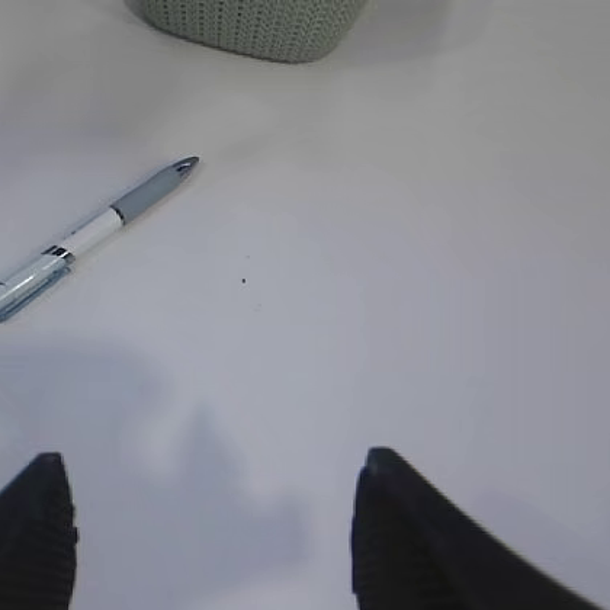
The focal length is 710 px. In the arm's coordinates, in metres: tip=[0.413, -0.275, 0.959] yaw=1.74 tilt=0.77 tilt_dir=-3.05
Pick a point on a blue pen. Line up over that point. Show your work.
Blue pen: pixel (73, 247)
Going straight down, the gripper lands at: (167, 529)
Error right in the image ≈ -0.045 m
Error up in the image ≈ 0.128 m
Image right, in the arm's axes = (cos(yaw), sin(yaw)) = (cos(1.74), sin(1.74)) = (-0.168, 0.986)
Image up, in the arm's axes = (-sin(yaw), cos(yaw)) = (-0.986, -0.168)
Move = error right * image right + error up * image up = -0.045 * (-0.168, 0.986) + 0.128 * (-0.986, -0.168) = (-0.119, -0.066) m
Target = tip + move = (0.413, -0.275) + (-0.119, -0.066) = (0.294, -0.341) m
Length of the move = sqrt((-0.119)^2 + (-0.066)^2) = 0.136 m
Lined up before the move (within 0.02 m)? 0.136 >= 0.02, so no
